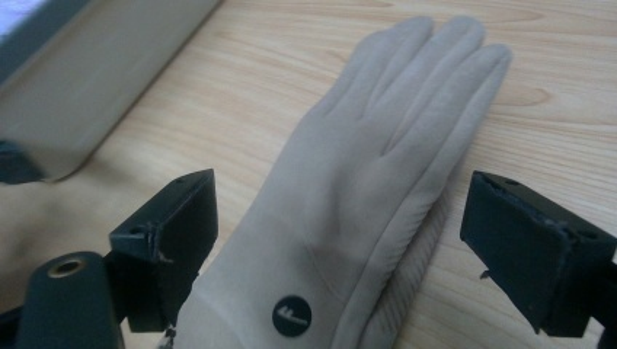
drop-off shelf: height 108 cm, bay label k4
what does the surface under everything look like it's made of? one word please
wood
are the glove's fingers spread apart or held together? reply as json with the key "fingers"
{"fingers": "together"}
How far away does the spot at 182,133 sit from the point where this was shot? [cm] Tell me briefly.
Close to 23 cm.
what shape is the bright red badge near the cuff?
it's round, but black, not red
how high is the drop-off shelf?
108 cm
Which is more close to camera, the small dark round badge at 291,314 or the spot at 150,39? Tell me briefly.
The small dark round badge at 291,314, by the look of it.
